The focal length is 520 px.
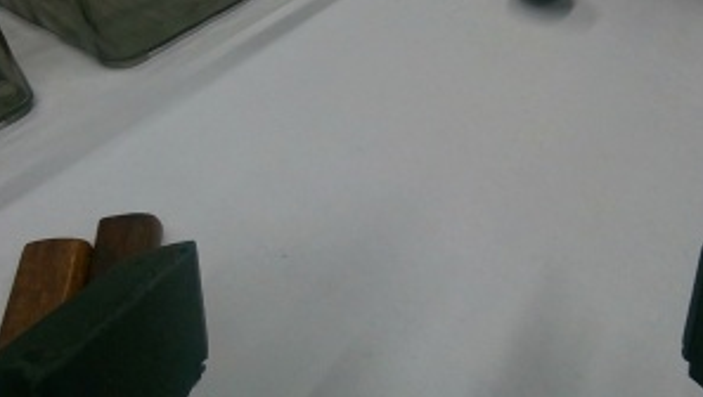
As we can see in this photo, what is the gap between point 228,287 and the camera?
146 millimetres

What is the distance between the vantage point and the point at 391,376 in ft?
0.427

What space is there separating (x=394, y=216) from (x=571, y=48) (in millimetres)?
139

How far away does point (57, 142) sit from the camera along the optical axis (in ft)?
0.593

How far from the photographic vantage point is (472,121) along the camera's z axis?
199 mm

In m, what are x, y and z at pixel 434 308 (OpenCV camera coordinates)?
(0.024, 0.031, 0.144)

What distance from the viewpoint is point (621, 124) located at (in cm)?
20.3

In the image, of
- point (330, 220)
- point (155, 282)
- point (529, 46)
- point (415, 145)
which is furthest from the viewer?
point (529, 46)

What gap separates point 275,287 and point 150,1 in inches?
4.93

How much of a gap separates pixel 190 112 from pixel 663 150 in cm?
18.2

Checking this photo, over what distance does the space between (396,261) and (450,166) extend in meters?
0.047

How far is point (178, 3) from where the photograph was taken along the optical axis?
0.213 metres

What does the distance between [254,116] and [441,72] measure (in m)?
0.082

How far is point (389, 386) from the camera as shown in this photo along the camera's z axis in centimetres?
12.8

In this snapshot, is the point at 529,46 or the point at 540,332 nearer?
the point at 540,332

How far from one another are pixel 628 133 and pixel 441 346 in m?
0.127

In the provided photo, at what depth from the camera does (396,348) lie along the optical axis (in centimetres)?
13.5

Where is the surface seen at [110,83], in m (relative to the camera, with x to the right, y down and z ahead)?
(-0.089, -0.043, 0.203)

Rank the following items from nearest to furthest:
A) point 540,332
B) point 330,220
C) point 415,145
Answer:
point 540,332 < point 330,220 < point 415,145

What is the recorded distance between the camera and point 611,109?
0.209 metres

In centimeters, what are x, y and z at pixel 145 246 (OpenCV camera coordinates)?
(-5.5, 1.3, 14.4)

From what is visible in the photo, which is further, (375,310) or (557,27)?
(557,27)

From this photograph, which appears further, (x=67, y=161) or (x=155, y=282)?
(x=67, y=161)
